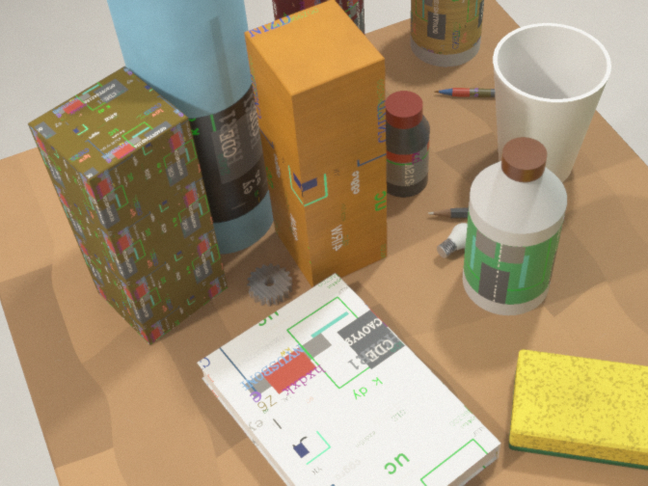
> Please report the distance between the lens and the spot at pixel 554,234. Roughly is fine. Don't use digits.
six hundred eighty-nine millimetres
> Who's farther from the camera here, the box at 322,138 or the gear at 273,291?
the gear
> I'd like the distance from the camera to the spot at pixel 393,190. Roughly is fine. Don't use digits.
eight hundred twenty-seven millimetres
> Quick one: depth of the bulb at 453,241? Roughly is fine. Don't use digits.
seven hundred seventy-nine millimetres
> How far does the spot at pixel 456,48 lie from the point of view of this shot? Roughly is fine. Don't use digits.
nine hundred ten millimetres
> Given the spot at pixel 216,229 and the spot at pixel 564,414, return the one closer to the camera.
the spot at pixel 564,414
> Given 400 millimetres, is the spot at pixel 360,425 nearer the camera than that?
no
> If I'm looking through this camera, how far away is the spot at pixel 501,166? Roughly is fine. Don't use digits.
six hundred sixty-six millimetres
